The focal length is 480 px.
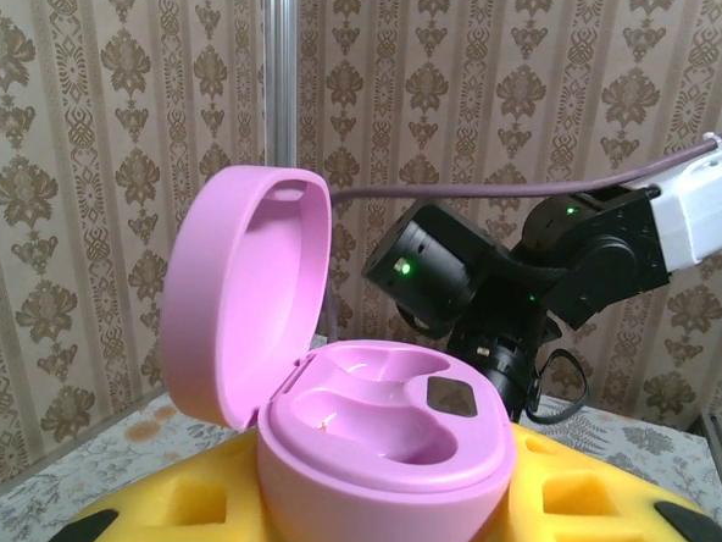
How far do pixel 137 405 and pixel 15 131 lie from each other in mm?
378

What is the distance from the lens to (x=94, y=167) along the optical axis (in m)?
0.569

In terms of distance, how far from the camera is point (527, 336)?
293 mm

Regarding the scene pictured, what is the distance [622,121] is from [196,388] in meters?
0.706

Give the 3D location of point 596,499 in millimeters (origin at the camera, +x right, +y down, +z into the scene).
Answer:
(34, 33, 66)

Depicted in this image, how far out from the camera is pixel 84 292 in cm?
58.4

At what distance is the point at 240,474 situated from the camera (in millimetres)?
70

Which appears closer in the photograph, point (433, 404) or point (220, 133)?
point (433, 404)

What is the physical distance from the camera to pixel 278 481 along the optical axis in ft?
0.205

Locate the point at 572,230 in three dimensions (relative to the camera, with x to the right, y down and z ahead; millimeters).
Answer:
(120, -23, 266)

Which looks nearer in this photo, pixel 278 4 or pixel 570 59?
pixel 570 59

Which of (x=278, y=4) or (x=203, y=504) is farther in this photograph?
(x=278, y=4)

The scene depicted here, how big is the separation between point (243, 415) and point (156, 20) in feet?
2.219

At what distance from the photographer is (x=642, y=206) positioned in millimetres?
259

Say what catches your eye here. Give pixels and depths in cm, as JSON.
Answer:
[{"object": "pink charging case", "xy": [383, 443], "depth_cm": 7.3}]

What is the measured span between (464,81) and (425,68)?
0.064 meters

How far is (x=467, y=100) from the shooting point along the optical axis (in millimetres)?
705

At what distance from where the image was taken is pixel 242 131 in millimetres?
784
